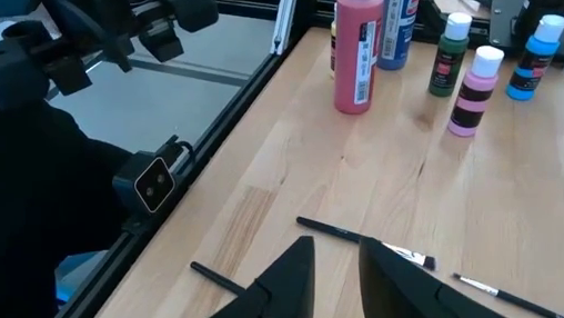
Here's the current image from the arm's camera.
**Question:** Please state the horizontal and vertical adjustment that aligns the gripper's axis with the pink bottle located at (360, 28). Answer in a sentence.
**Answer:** Aligning the claw with the pink bottle located at (360, 28) in the gripper frame takes 46 mm right and 82 mm up.

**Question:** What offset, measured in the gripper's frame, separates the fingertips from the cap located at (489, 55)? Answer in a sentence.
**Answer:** The fingertips need to go 175 mm right, 56 mm up and 295 mm forward.

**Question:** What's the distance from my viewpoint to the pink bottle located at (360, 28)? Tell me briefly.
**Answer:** About 378 mm from the camera.

